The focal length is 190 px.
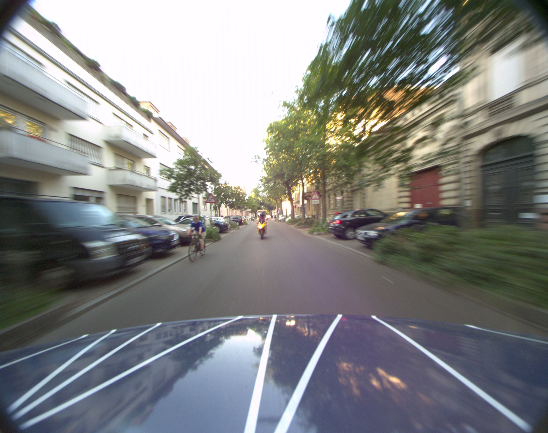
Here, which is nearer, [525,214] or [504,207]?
[525,214]

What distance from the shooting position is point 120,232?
17.6 ft

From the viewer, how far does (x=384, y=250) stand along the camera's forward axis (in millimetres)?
5548

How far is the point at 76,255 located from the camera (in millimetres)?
3834

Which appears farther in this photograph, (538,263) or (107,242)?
(107,242)

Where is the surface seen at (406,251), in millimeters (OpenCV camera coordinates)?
(3435, 866, 5046)

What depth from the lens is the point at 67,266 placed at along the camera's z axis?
380 centimetres

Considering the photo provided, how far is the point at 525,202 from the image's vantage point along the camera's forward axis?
7.57 m

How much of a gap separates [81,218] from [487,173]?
590 inches

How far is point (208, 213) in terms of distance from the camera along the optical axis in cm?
3380

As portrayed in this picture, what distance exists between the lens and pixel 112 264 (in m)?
4.22

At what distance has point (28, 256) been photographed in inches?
148

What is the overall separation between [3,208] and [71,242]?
1359mm

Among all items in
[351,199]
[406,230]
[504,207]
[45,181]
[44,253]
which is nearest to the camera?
[44,253]

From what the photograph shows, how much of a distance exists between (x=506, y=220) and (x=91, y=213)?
587 inches

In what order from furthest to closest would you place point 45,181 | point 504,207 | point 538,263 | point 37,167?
point 45,181, point 504,207, point 37,167, point 538,263

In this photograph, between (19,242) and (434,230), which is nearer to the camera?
(19,242)

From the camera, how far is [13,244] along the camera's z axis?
146 inches

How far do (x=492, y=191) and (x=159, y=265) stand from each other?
14174 millimetres

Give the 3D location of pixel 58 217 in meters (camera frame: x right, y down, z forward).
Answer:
(-5.73, -0.03, 5.09)

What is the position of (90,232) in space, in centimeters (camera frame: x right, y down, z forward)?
(-436, 32, 455)

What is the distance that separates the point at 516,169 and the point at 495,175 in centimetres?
65

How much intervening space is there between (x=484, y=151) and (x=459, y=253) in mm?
7479
